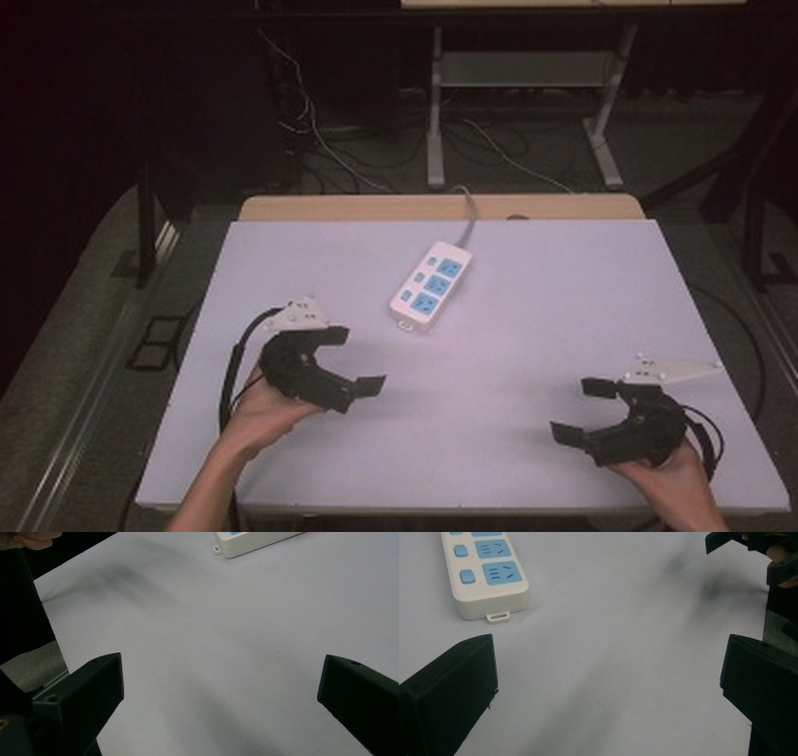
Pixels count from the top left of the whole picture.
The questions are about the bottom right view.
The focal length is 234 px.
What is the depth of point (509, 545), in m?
0.274
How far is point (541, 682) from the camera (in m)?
0.207
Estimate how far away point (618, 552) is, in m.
0.364
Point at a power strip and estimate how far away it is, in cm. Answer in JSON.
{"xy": [483, 562], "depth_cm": 24.3}
